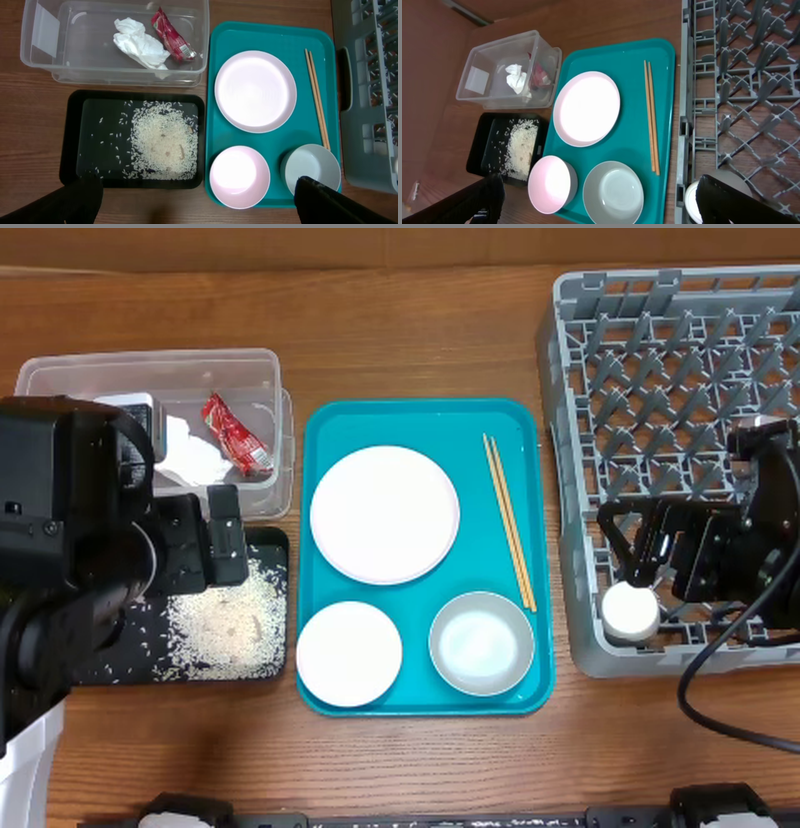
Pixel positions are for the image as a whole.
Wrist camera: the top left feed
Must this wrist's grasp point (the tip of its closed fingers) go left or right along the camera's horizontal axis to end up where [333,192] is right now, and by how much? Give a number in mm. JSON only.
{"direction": "right", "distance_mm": 51}

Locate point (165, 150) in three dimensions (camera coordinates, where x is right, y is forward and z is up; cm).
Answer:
(-7.1, 42.1, -7.9)

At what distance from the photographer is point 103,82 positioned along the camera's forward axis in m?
0.42

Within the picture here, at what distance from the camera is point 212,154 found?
436mm

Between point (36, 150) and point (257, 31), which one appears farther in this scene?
point (257, 31)

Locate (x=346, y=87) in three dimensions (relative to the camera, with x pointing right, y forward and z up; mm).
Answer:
(341, 464, 60)

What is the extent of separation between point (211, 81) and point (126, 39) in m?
0.20

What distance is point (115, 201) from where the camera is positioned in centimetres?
40.8

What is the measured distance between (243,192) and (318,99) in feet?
0.91

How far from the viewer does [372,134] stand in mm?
404

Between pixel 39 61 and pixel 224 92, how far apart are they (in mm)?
359

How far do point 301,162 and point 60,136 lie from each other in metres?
0.52

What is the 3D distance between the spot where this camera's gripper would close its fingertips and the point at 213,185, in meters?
0.32

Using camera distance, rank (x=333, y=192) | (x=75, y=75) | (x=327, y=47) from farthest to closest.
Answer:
(x=327, y=47), (x=75, y=75), (x=333, y=192)

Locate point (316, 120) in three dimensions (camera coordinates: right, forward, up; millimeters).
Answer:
(273, 468, -19)

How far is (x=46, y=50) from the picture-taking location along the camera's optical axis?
1.252 ft

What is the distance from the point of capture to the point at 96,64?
0.43 m

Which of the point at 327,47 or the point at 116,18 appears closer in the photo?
the point at 116,18

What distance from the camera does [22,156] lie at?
1.320ft

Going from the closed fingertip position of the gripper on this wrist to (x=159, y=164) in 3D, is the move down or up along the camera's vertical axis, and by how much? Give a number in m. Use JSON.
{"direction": "down", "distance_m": 0.073}

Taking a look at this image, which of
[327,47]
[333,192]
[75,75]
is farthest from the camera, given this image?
[327,47]

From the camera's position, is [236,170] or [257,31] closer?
[236,170]

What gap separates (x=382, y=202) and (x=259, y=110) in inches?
13.94

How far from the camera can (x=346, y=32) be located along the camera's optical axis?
469 millimetres

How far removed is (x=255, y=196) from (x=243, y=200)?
0.03 metres

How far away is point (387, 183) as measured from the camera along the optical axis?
0.37 meters

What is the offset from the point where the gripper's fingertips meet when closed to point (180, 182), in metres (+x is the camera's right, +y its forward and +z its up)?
(-0.040, 0.325, -0.110)
